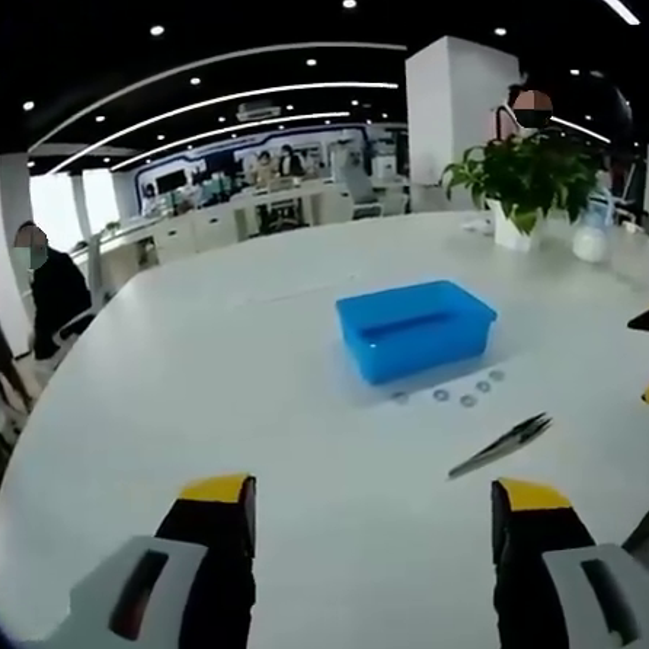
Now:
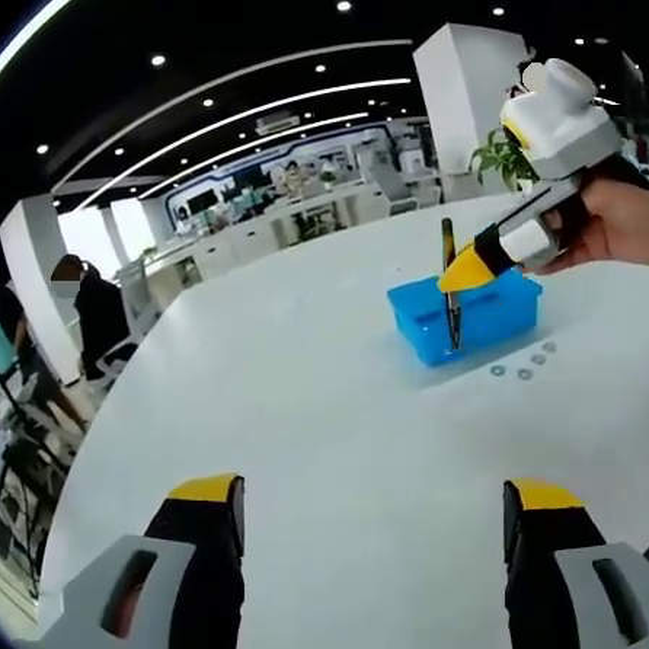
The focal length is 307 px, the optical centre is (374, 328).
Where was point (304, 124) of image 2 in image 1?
[285, 116]
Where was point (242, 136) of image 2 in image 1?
[221, 119]
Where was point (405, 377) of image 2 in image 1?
[347, 392]
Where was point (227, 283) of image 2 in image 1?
[183, 270]
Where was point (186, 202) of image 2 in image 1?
[155, 180]
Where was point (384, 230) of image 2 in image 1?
[345, 234]
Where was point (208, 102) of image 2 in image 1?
[196, 80]
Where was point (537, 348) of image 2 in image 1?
[483, 375]
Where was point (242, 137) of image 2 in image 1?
[221, 121]
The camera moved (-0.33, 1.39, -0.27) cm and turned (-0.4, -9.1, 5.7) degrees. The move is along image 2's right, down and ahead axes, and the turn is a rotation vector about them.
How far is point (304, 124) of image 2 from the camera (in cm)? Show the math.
Same point in image 1: (285, 116)
Lens distortion: too large to triangulate
Depth by eye ≈ 436.7 cm
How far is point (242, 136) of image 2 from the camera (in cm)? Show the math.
Same point in image 1: (221, 119)
Lens distortion: too large to triangulate
Depth by eye ≈ 424.5 cm
